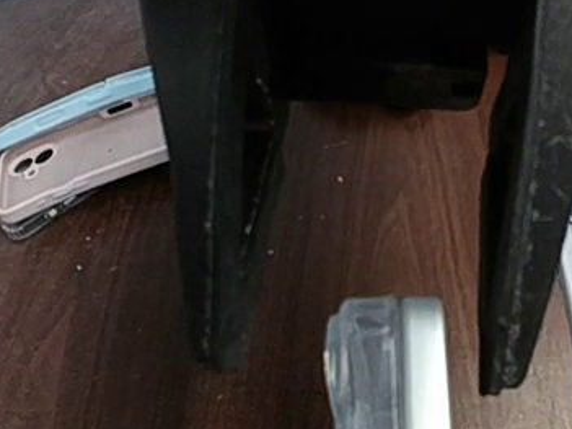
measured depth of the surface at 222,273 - 9.0 centimeters
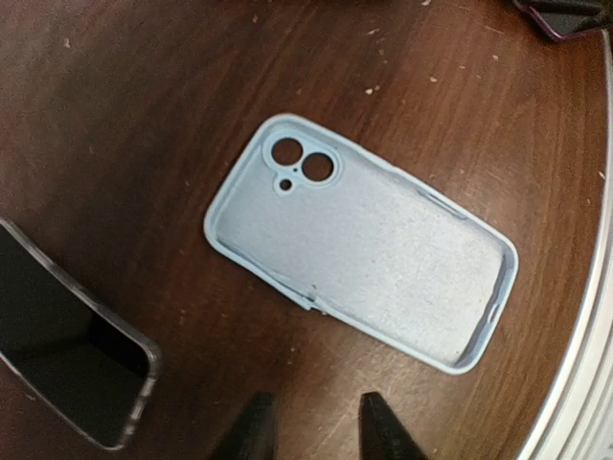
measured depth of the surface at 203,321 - 14.6 centimeters
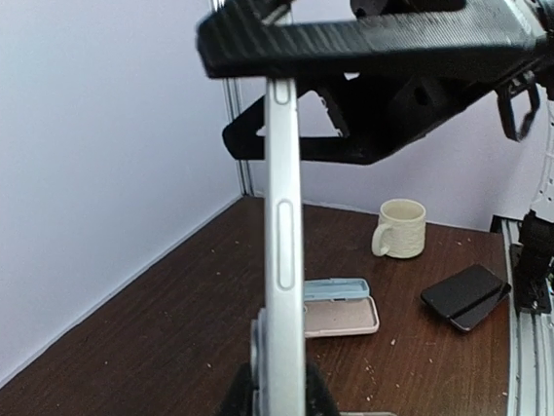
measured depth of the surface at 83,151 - 54.4 centimeters
